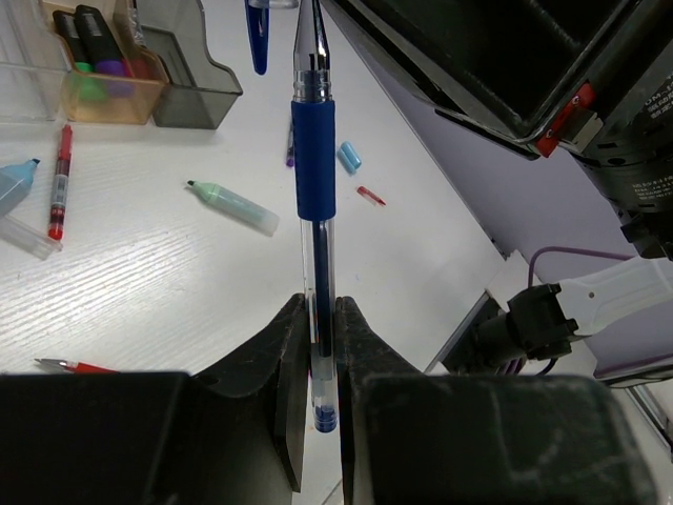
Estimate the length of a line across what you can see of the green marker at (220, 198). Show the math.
Real span ≈ 10.4 cm
Edge pixels: (188, 182), (277, 227)
Span in pixels = √((277 − 188)² + (227 − 182)²) = 100 px
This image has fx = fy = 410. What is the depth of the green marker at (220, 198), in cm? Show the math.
Depth = focal length × real span ÷ span in pixels = 410 × 10.4 ÷ 100 = 42.6 cm
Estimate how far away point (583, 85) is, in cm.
10.4
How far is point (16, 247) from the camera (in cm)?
30.1
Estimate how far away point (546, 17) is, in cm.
9.6
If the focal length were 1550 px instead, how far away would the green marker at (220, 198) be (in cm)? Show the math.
Depth = focal length × real span ÷ span in pixels = 1550 × 10.4 ÷ 100 = 161.2 cm
